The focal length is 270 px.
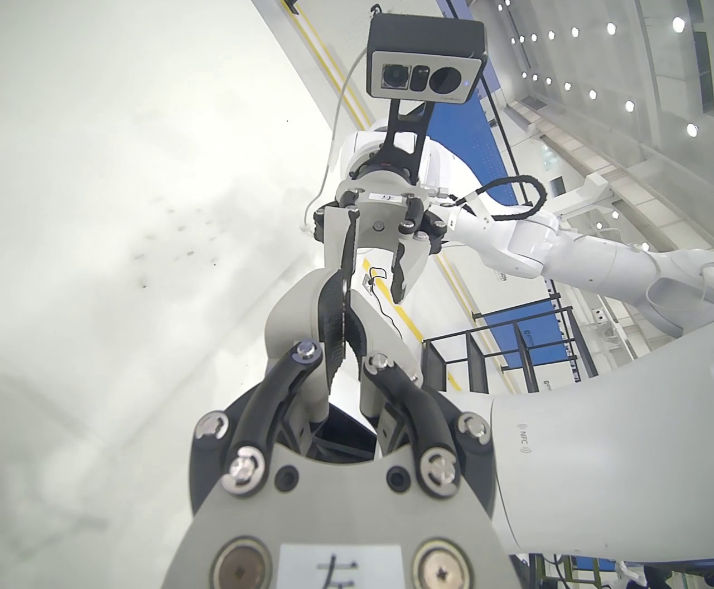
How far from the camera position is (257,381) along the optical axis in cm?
27.2

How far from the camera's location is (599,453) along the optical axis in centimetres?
27.9

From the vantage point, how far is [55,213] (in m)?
0.170

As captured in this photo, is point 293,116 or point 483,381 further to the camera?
point 483,381

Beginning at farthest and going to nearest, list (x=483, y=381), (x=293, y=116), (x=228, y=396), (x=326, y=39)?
(x=326, y=39)
(x=483, y=381)
(x=293, y=116)
(x=228, y=396)

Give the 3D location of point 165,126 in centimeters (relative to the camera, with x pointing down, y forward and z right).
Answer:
(-16.9, 25.5, -18.1)

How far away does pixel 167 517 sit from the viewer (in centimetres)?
18.1

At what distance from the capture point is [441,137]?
2495 mm

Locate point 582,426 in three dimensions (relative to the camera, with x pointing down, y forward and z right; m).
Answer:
(0.161, 0.306, 0.287)

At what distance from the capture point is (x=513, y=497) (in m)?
0.318

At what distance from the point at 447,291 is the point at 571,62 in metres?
4.553

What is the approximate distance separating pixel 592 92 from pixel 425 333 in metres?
5.121

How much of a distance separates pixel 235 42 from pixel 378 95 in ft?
1.250

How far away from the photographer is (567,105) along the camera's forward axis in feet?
15.438

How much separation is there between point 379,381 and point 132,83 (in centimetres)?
34.9

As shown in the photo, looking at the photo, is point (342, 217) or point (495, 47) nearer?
point (342, 217)

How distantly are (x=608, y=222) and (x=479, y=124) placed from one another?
368.5cm

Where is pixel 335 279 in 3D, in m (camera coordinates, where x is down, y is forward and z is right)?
(-0.007, 0.118, -0.005)

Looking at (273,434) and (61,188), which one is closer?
(273,434)

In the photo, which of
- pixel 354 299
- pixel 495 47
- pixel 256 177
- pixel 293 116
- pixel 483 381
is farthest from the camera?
pixel 495 47

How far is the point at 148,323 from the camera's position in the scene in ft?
0.670

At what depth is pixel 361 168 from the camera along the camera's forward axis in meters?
0.249

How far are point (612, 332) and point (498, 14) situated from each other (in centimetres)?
564.3
